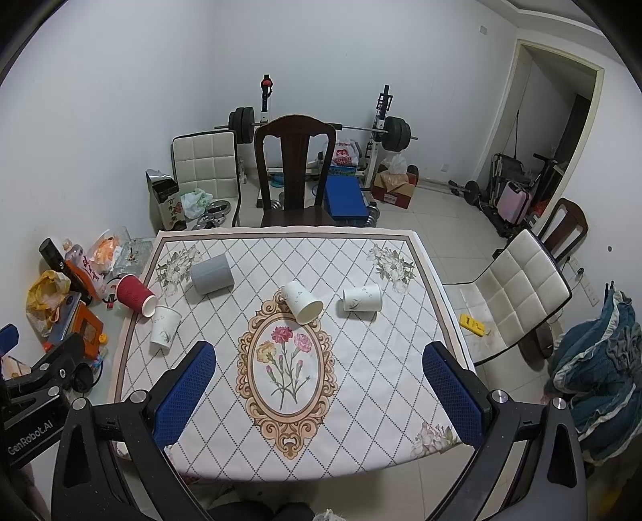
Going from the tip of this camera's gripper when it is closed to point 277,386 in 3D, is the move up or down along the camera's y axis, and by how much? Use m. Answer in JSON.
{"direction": "down", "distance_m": 0.206}

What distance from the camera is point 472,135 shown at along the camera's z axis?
84.39 inches

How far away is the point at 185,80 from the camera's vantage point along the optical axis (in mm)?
1075

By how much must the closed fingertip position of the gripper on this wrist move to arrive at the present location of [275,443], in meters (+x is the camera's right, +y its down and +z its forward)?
(-0.087, 0.303, 0.270)

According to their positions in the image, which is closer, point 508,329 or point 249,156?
point 508,329

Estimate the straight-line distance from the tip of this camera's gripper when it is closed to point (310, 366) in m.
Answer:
0.425

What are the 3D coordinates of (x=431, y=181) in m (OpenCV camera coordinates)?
(1.365, -1.102, 2.645)

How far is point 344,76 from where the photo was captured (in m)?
1.667

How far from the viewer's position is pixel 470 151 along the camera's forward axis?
231.1 centimetres

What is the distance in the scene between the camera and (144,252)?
66.7 centimetres

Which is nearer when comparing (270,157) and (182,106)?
(182,106)

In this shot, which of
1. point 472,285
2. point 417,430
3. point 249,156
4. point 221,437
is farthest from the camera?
point 249,156

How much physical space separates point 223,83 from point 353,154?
136.6cm

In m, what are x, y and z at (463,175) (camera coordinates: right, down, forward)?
(1.845, -1.236, 2.599)

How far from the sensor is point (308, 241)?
769mm

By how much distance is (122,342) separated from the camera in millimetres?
478

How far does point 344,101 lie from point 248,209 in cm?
132.9

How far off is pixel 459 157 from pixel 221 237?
287.7 cm

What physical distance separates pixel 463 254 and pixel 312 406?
6.598ft

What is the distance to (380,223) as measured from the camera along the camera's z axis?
6.777ft

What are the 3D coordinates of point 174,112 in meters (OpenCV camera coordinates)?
(-0.876, -0.973, 1.073)

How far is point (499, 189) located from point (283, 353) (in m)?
3.065

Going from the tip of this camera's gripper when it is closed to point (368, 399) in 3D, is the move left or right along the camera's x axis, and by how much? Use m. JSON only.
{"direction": "right", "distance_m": 0.107}

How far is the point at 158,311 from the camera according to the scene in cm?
48.6

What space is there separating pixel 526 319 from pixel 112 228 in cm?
179.3

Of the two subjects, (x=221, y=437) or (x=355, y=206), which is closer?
(x=221, y=437)

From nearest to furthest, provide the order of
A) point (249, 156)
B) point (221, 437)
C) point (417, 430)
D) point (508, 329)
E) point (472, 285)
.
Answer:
point (221, 437) < point (417, 430) < point (508, 329) < point (472, 285) < point (249, 156)
